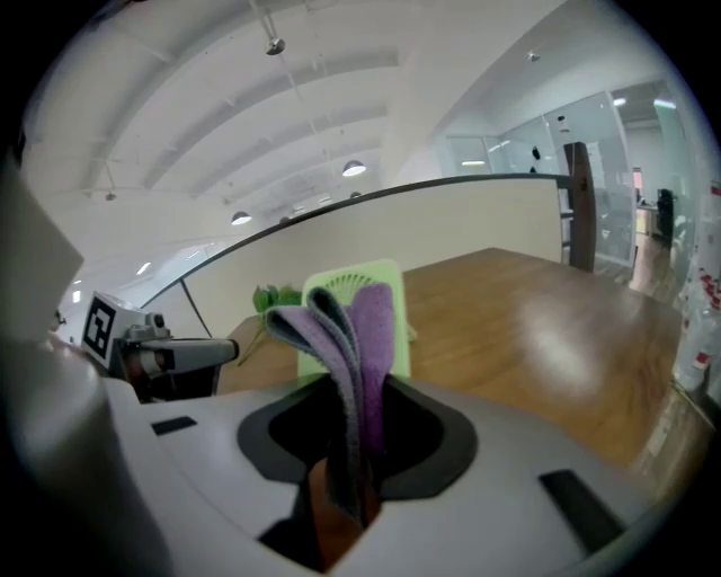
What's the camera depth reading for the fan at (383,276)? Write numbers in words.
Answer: Seventeen centimetres.
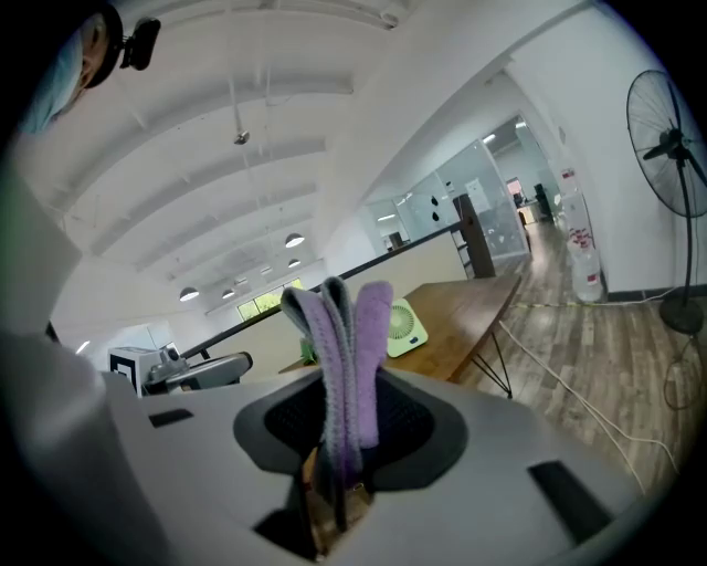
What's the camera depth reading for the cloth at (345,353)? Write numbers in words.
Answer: Nine centimetres.
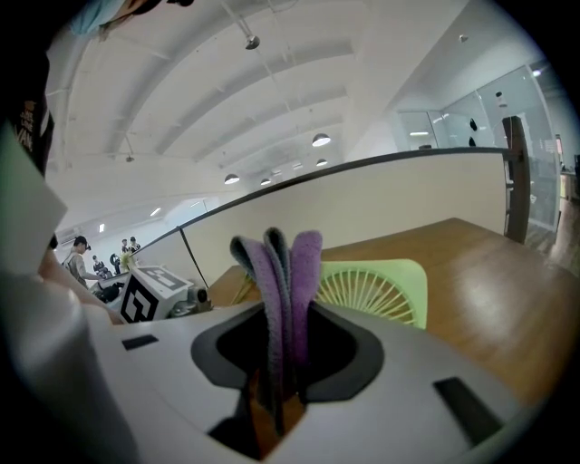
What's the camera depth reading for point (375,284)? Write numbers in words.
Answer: Eleven centimetres.
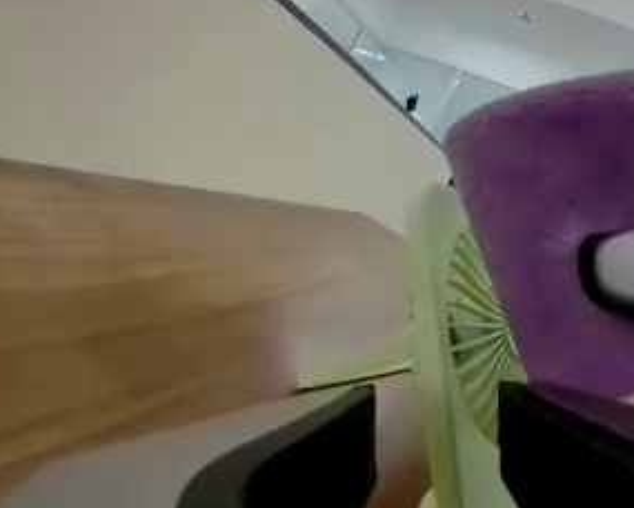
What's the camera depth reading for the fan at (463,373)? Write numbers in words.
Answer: Eleven centimetres.
